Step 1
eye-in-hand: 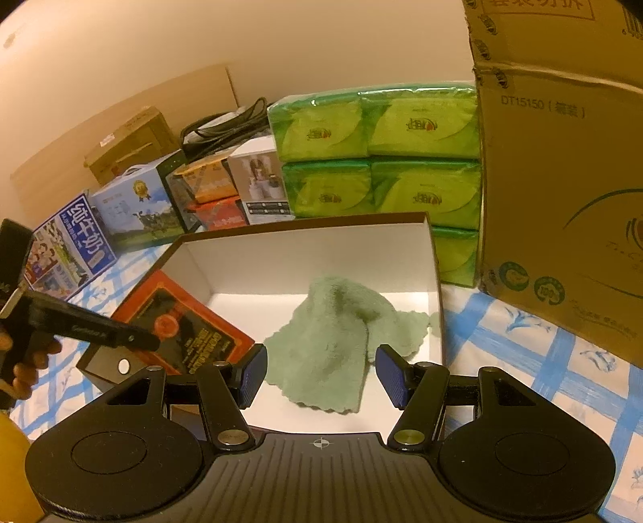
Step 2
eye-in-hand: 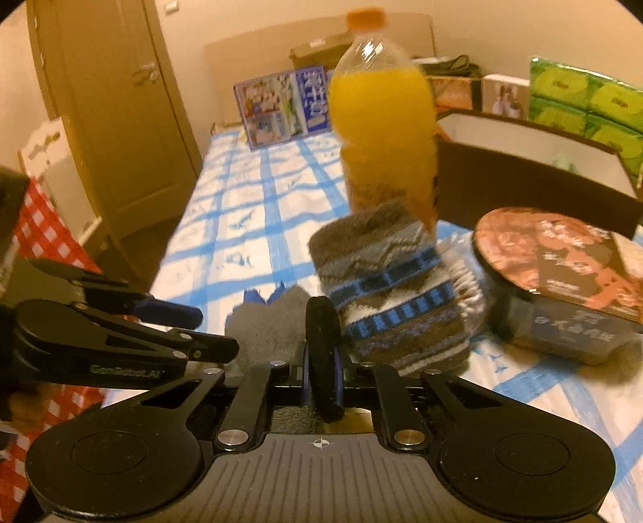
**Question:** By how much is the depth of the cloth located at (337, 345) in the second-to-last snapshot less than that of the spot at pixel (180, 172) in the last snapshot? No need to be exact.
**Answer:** 133 cm

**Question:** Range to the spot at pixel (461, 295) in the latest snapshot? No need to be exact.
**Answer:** about 23 cm

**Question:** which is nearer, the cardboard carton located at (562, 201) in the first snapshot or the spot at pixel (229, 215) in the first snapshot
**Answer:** the cardboard carton located at (562, 201) in the first snapshot

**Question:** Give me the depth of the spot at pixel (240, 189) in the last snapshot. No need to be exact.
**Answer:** about 61 cm

